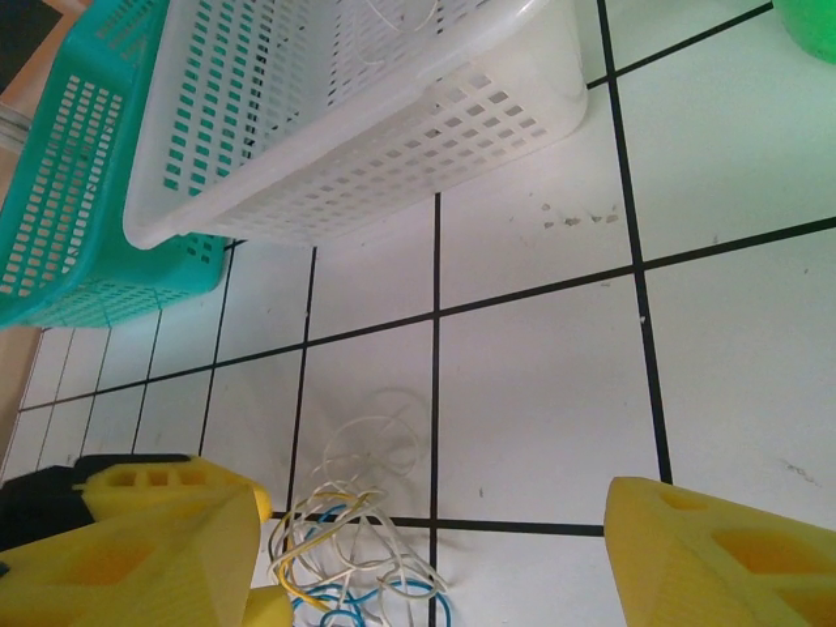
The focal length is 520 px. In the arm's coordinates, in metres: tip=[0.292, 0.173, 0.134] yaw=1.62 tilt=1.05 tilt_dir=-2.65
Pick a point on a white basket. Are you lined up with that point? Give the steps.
White basket: at (355, 107)
Going straight down, the gripper lands at: (636, 529)
Gap right in the image ≈ -0.036 m
Gap up in the image ≈ 0.132 m
Image right, in the arm's axes = (cos(yaw), sin(yaw)) = (cos(1.62), sin(1.62)) = (-0.049, 0.999)
Image up, in the arm's axes = (-sin(yaw), cos(yaw)) = (-0.999, -0.049)
Move = gap right × image right + gap up × image up = -0.036 × (-0.049, 0.999) + 0.132 × (-0.999, -0.049) = (-0.130, -0.042) m
Goal = tip + move = (0.292, 0.173) + (-0.130, -0.042) = (0.162, 0.131) m
Length of the move = √((-0.130)² + (-0.042)²) = 0.137 m
Lined up (within 0.02 m)? 0.137 ≥ 0.02, so no
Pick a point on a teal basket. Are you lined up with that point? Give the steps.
Teal basket: at (73, 273)
Going straight down, the gripper lands at: (636, 529)
Gap right in the image ≈ -0.262 m
Gap up in the image ≈ 0.146 m
Image right, in the arm's axes = (cos(yaw), sin(yaw)) = (cos(1.62), sin(1.62)) = (-0.049, 0.999)
Image up, in the arm's axes = (-sin(yaw), cos(yaw)) = (-0.999, -0.049)
Move = gap right × image right + gap up × image up = -0.262 × (-0.049, 0.999) + 0.146 × (-0.999, -0.049) = (-0.133, -0.269) m
Goal = tip + move = (0.292, 0.173) + (-0.133, -0.269) = (0.159, -0.096) m
Length of the move = √((-0.133)² + (-0.269)²) = 0.300 m
Lined up (within 0.02 m)? 0.300 ≥ 0.02, so no
